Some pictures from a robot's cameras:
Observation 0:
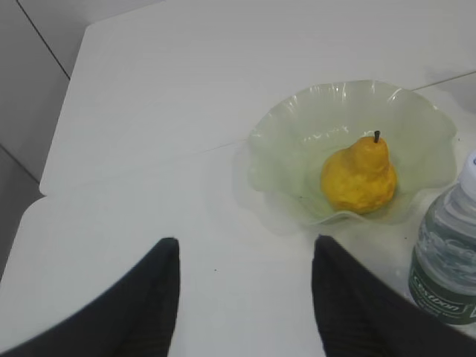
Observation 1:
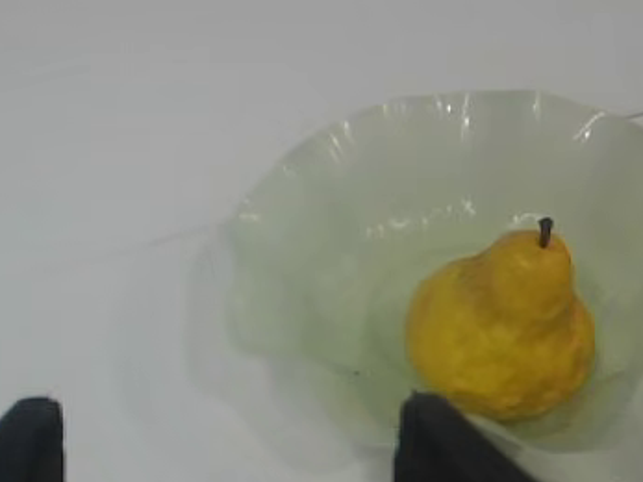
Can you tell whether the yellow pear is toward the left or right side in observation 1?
right
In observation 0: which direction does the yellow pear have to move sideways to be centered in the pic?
left
